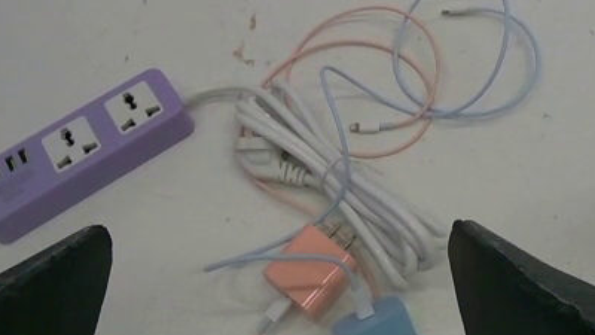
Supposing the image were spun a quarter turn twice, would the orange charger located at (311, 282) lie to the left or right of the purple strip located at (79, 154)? left
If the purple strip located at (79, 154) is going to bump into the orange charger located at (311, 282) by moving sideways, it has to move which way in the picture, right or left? right
